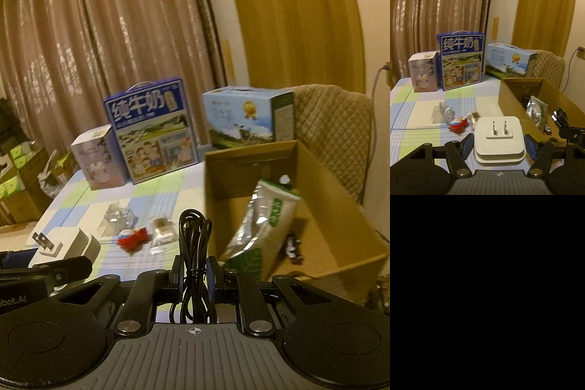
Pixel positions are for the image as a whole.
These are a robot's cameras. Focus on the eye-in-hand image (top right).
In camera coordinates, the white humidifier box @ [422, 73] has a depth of 50.7 cm.
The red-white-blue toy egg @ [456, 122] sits 39.5 cm from the camera.
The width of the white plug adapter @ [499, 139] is 5.4 cm.
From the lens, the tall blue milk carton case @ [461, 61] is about 56.7 cm away.
